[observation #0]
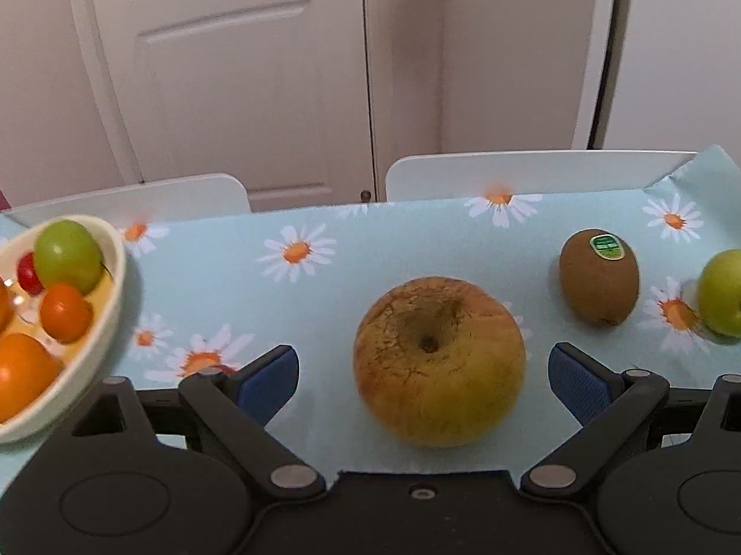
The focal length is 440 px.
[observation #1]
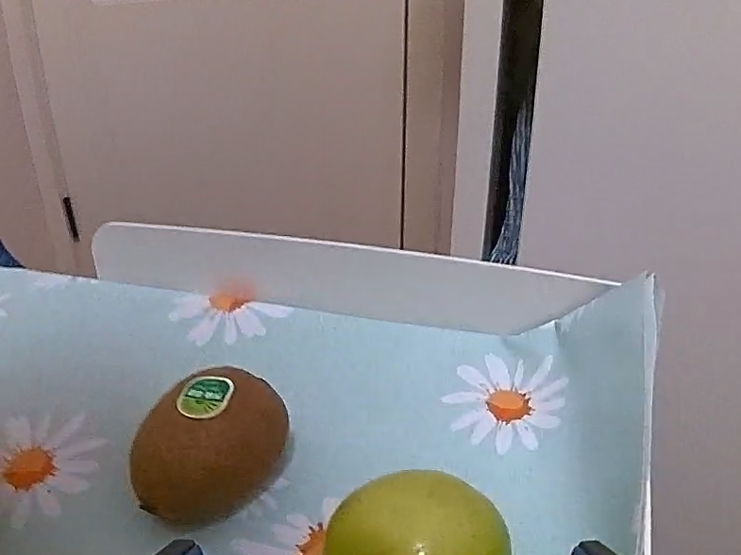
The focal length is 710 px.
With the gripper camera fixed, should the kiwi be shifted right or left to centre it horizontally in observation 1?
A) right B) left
A
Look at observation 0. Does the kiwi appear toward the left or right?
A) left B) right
B
